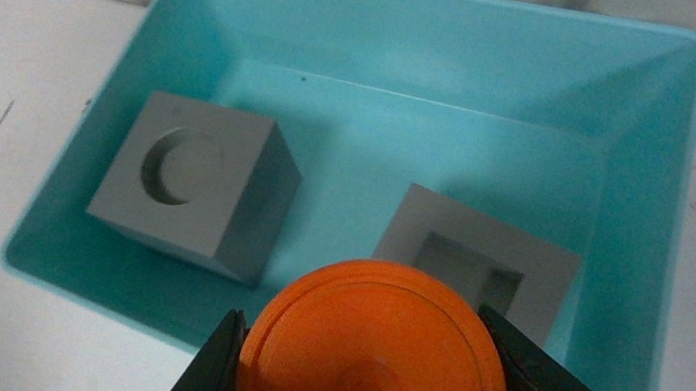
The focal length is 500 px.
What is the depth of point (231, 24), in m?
0.383
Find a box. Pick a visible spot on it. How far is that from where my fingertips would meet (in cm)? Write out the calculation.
Where the fingertips would meet: pixel (336, 318), depth ≈ 10.0 cm
Box: pixel (35, 245), depth ≈ 28.5 cm
Ahead = object depth - fingertip depth = 28.5 - 10.0 = 18.5 cm
Right of the fingertips ≈ -15.8 cm
Down from the fingertips ≈ 0.0 cm
Distance = sqrt(ahead^2 + right^2 + down^2) = sqrt(18.5^2 + (-15.8)^2 + 0.0^2) = 24.3 cm
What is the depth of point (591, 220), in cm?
31.7
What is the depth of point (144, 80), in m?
0.331
